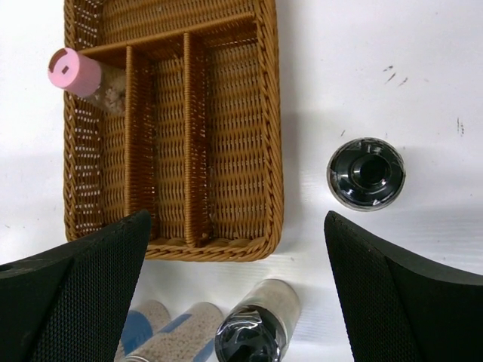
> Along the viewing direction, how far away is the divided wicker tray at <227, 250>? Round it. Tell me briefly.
Around 32 cm.
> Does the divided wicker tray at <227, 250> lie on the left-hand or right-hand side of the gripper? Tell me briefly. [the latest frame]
Confirmed: left.
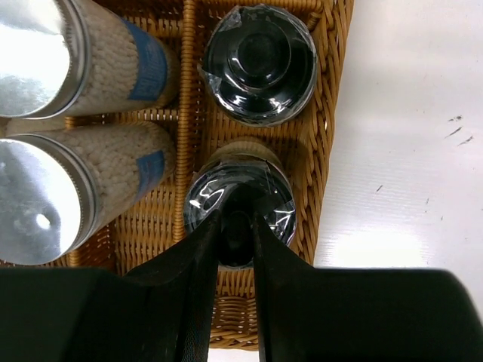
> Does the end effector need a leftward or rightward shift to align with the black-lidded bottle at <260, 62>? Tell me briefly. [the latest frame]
Right for the black-lidded bottle at <260, 62>.
